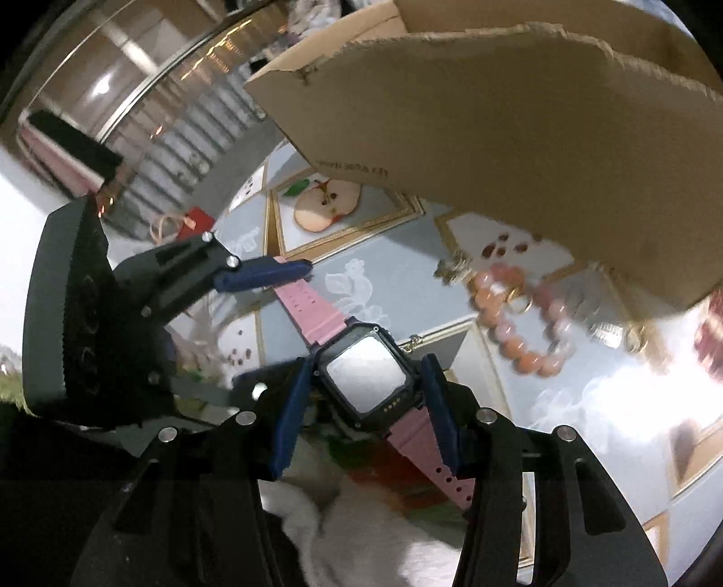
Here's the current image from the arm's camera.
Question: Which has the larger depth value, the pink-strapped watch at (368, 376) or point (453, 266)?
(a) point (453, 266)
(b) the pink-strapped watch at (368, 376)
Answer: a

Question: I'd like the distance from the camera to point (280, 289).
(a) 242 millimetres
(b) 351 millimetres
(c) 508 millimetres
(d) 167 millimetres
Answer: d

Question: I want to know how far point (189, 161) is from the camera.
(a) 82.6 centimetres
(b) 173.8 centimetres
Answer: b

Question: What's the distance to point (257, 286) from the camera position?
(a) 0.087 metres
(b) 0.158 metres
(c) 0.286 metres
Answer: b

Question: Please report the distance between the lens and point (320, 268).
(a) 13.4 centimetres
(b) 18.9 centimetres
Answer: b

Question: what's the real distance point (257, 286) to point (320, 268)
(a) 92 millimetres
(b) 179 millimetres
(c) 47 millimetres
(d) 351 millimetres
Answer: c

